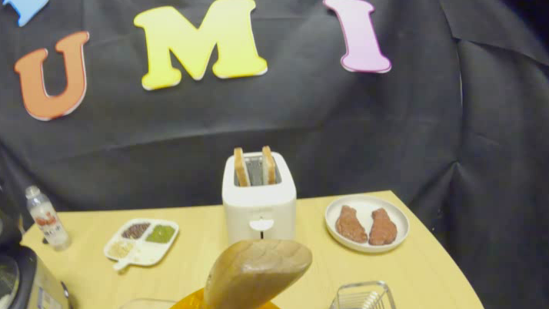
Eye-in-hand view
camera range to the point at (110, 303)	291 millimetres
the point at (296, 306) distance from the point at (413, 260)	270 millimetres
camera-to-point at (98, 43) distance	530 millimetres
the point at (296, 306) depth estimate	328 millimetres
nearest pick (the point at (244, 220), the point at (182, 160))	The point at (244, 220)
camera range to the point at (413, 260)	409 millimetres
